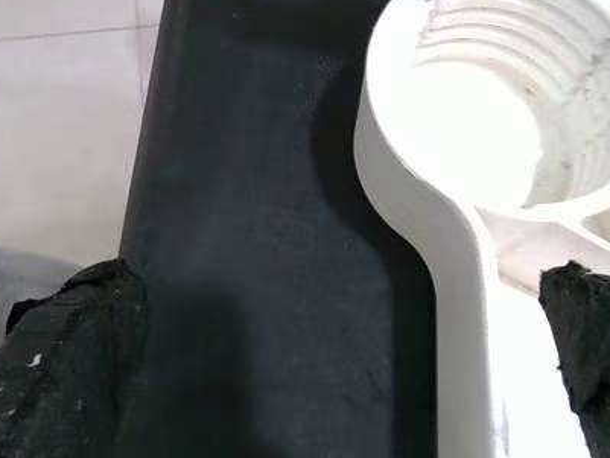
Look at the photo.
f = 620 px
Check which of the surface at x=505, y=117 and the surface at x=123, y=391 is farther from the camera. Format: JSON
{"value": "surface at x=505, y=117"}
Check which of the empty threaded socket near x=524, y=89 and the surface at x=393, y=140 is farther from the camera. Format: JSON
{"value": "empty threaded socket near x=524, y=89"}
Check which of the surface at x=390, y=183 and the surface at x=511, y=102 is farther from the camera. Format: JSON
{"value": "surface at x=511, y=102"}
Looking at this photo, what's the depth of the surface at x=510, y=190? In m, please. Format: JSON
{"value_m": 0.206}
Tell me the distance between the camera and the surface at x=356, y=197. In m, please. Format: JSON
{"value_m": 0.207}
